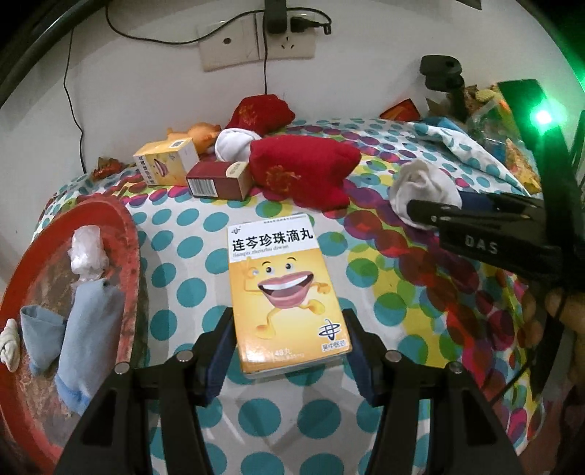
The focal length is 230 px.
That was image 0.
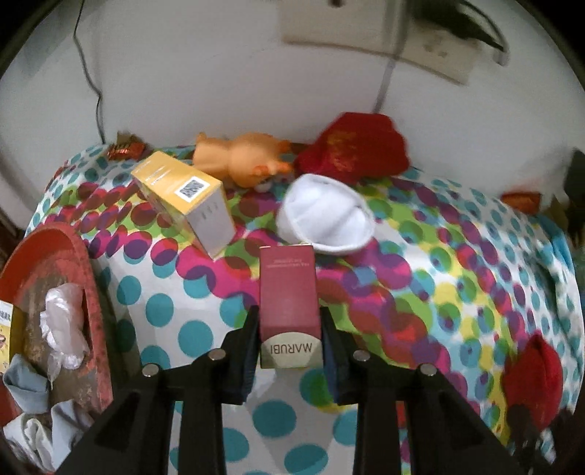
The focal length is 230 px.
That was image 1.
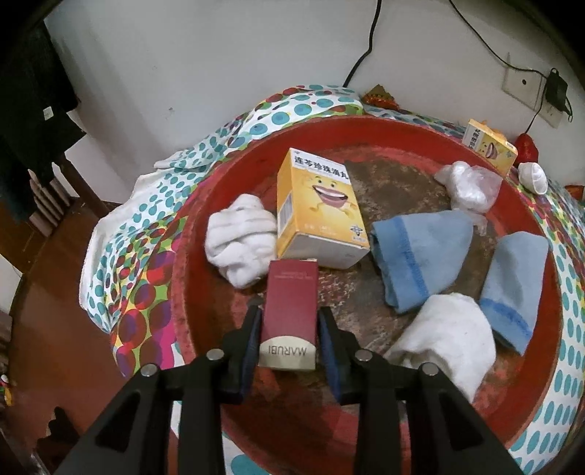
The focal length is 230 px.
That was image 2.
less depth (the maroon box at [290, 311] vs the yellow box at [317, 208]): the maroon box
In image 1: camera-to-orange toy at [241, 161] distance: 154 mm
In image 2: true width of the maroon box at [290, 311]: 26 mm
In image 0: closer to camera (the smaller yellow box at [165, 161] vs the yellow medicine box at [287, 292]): the yellow medicine box
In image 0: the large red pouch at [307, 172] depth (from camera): 169 mm
